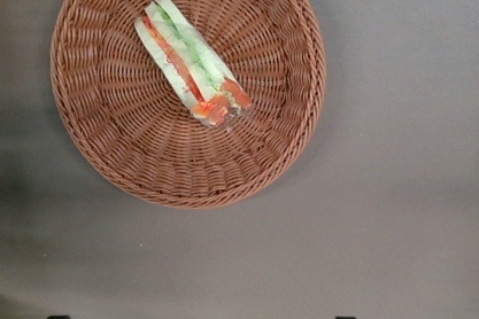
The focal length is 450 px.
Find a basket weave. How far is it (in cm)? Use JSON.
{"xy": [125, 118], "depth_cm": 53.0}
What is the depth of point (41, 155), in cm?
55.9
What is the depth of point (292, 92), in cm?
50.2
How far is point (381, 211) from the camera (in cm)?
57.3
